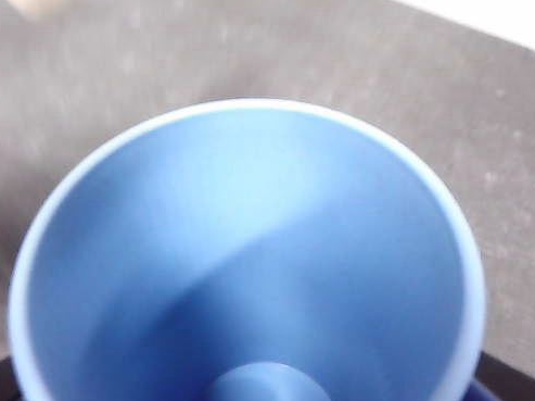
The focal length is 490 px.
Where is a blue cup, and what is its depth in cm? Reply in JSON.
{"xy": [252, 267], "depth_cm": 12.8}
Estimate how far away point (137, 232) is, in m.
0.10
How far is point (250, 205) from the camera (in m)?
0.11
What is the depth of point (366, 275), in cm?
10.8
